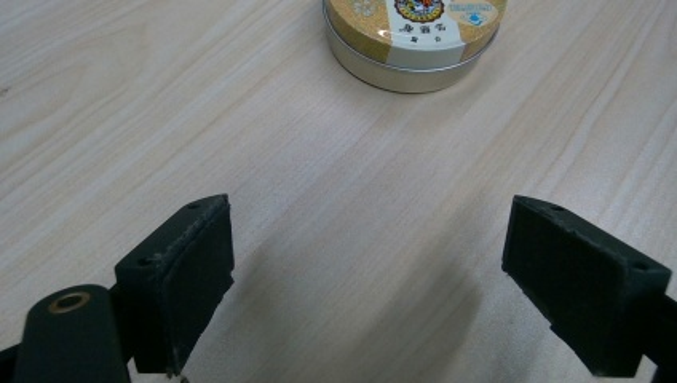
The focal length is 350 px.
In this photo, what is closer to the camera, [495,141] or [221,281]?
[221,281]

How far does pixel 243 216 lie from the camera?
0.120 meters

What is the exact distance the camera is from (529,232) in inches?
3.28

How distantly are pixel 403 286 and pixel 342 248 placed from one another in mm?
23

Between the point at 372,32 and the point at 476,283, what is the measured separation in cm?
9.2

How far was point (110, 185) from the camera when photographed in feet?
0.403

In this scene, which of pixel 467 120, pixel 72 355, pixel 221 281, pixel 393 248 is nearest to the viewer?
pixel 72 355

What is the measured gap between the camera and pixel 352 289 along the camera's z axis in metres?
0.111

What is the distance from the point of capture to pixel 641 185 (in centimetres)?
12.7

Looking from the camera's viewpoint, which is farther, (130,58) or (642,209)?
(130,58)

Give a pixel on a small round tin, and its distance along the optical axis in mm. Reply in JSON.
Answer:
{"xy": [411, 40], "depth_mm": 121}

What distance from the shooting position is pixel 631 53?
152mm

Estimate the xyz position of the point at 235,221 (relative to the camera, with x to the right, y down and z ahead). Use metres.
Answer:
(-0.035, 0.010, 0.119)

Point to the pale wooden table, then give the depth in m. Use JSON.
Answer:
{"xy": [160, 102], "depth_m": 0.137}

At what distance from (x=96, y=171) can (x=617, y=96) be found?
0.207 metres

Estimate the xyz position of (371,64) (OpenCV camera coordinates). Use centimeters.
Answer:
(1.2, -4.8, 13.0)

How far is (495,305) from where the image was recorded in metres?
0.110

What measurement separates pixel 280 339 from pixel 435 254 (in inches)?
2.23

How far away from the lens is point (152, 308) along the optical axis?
0.061m
